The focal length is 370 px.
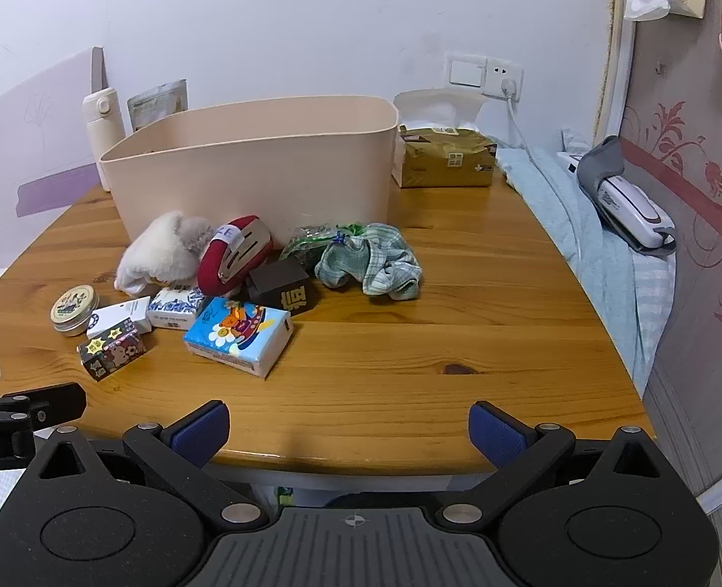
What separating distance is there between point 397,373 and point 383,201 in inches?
6.40

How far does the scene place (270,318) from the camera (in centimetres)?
25.4

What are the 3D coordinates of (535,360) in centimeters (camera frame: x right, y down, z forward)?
(13.0, 4.8, 25.5)

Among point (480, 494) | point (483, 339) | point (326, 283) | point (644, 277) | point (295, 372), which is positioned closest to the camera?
point (480, 494)

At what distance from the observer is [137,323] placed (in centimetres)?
26.5

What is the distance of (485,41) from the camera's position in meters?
0.639

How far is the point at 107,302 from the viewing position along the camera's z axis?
306 millimetres

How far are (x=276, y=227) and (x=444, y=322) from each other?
0.556 feet

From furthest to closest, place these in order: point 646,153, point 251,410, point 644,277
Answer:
point 646,153 → point 644,277 → point 251,410

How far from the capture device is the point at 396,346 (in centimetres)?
26.8

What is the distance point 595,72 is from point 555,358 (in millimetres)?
805

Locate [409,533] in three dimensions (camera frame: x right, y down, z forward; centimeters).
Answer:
(0.8, 3.8, 5.0)

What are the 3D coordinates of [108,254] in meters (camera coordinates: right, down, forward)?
(-0.301, -0.052, 0.375)

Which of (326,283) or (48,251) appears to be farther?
(48,251)

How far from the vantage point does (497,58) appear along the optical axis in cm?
66.0

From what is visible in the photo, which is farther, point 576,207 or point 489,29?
point 489,29

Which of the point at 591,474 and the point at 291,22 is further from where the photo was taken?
the point at 291,22

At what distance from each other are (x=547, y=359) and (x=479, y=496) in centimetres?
22.8

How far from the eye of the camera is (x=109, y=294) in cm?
31.6

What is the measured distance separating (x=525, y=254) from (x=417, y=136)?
0.684 ft

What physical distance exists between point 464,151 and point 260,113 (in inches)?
10.66

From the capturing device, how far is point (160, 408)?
0.219 metres

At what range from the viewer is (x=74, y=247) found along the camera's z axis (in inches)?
15.62
